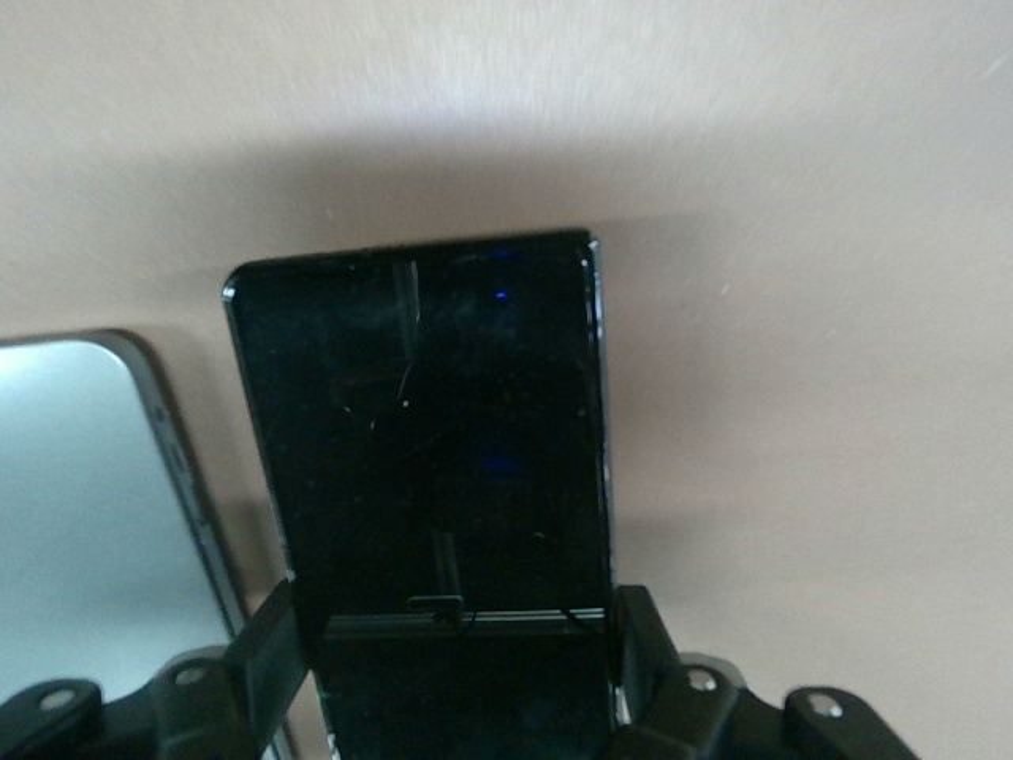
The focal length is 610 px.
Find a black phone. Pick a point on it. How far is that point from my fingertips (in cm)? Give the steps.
Where the fingertips would meet: at (470, 605), depth ≈ 16.4 cm
Black phone: at (423, 379), depth ≈ 11.7 cm
Ahead = object depth - fingertip depth = 11.7 - 16.4 = -4.7 cm
Right of the fingertips ≈ -0.6 cm
Down from the fingertips ≈ -6.0 cm
Total distance = √(ahead² + right² + down²) = √((-4.7)² + (-0.6)² + (-6.0)²) = 7.6 cm
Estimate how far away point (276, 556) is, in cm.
16.6
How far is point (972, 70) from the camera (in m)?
0.125
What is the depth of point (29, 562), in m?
0.156
